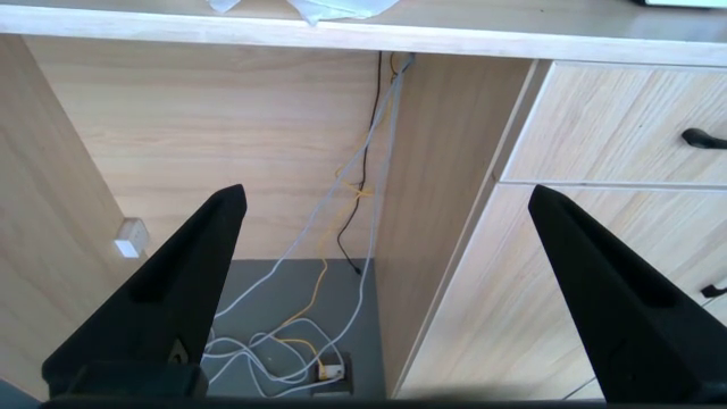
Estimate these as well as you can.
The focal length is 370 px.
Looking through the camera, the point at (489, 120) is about 39.1 centimetres away.
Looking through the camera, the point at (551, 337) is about 63.5 centimetres away.
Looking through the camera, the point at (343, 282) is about 115.7 centimetres away.
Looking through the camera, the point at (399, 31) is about 27.7 centimetres away.
